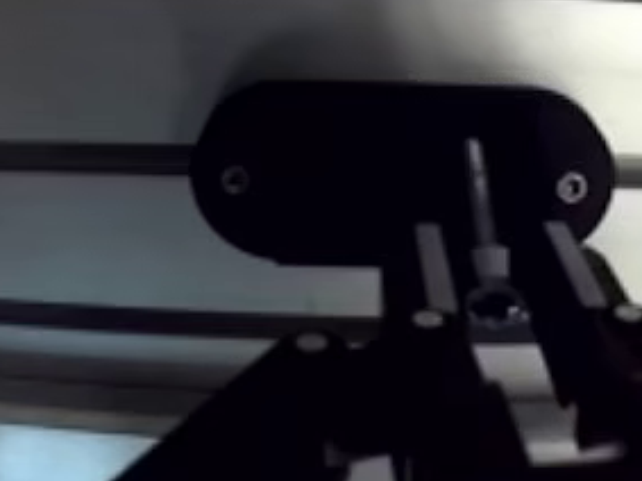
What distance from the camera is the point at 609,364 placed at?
0.127 m

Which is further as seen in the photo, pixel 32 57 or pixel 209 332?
pixel 209 332

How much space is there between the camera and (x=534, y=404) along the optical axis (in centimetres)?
25.0

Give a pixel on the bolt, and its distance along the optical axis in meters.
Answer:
[477,207], 0.187 meters

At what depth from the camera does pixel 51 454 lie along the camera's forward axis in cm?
25.6

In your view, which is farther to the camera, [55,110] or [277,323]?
[277,323]

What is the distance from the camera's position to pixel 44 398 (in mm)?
253

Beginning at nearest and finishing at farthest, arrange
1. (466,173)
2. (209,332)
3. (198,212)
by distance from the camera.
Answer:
(466,173)
(198,212)
(209,332)

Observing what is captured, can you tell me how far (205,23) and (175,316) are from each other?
8.6 cm

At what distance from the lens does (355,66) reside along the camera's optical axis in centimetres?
20.5

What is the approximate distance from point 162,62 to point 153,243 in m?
0.051

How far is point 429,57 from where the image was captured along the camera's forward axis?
20.4 centimetres

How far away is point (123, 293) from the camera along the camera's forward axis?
238 mm

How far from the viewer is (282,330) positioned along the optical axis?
0.244 m

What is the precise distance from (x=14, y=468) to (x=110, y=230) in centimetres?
9.3

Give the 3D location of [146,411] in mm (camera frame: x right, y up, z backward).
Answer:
(-52, -51, -252)

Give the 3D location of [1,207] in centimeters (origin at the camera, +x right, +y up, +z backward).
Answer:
(-8.7, 0.8, -22.7)

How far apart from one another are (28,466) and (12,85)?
0.123 m
